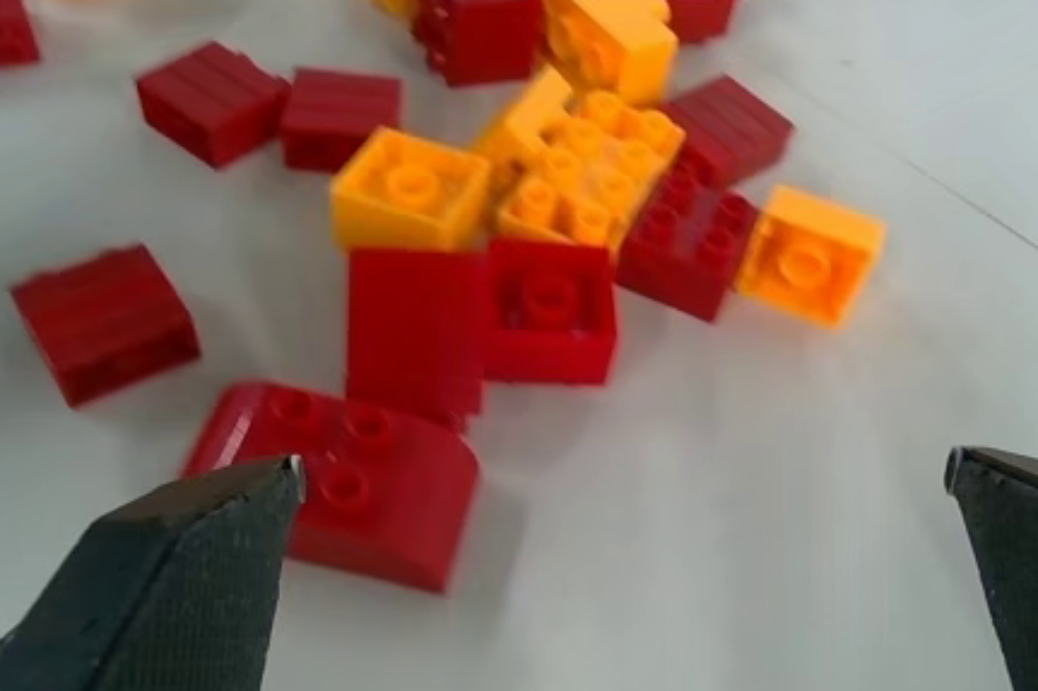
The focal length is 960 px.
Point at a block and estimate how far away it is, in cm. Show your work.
Position in the image: (109, 323)
Edge pixels: (40, 348), (176, 293)
Apparent size = √((176 − 40)² + (348 − 293)²) = 147 px
Physical size ≈ 3.0 cm
Distance from the camera = focal length × physical size / apparent size = 960 × 3.0 / 147 = 19.6 cm
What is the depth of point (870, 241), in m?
0.26
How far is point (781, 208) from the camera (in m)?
0.26
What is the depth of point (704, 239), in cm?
25.3
